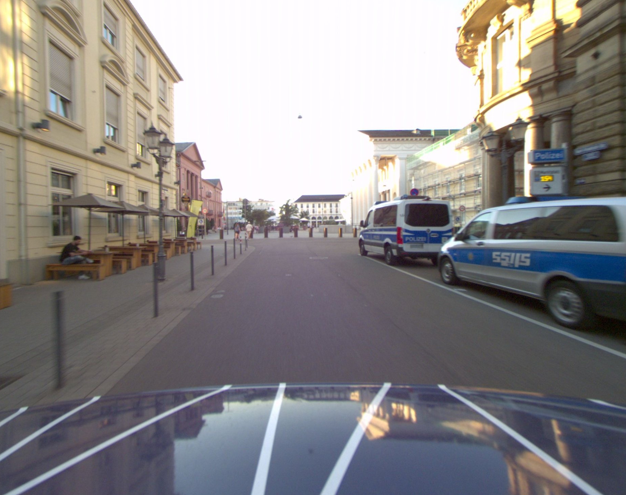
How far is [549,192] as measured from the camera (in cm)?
1185

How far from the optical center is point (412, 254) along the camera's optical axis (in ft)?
34.9

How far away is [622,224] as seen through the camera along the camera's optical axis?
163 inches

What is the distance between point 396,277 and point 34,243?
10475mm

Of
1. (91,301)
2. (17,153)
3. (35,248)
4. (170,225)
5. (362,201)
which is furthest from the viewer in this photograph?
(362,201)

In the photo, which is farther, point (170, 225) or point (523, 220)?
point (170, 225)

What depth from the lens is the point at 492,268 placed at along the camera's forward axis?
20.5ft

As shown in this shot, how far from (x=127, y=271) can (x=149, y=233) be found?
5.83 metres

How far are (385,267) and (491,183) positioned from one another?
9.32m

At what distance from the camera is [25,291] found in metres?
7.54

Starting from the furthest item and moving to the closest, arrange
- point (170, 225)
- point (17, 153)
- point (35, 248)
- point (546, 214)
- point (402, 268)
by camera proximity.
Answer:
1. point (170, 225)
2. point (402, 268)
3. point (35, 248)
4. point (17, 153)
5. point (546, 214)

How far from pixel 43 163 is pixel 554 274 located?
478 inches

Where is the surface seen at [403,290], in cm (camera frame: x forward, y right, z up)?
(792, 215, -103)

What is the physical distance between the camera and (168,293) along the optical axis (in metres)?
7.82

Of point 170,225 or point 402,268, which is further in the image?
point 170,225

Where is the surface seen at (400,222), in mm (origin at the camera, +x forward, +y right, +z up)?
(10586, 2840, 873)

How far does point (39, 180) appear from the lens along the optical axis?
316 inches

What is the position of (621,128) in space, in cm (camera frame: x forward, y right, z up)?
(1013, 920, 364)

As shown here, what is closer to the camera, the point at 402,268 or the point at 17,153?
the point at 17,153

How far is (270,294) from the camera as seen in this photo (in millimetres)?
7484

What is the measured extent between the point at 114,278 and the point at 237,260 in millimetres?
5674

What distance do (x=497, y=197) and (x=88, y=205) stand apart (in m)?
18.2

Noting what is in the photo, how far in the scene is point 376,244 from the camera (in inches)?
498
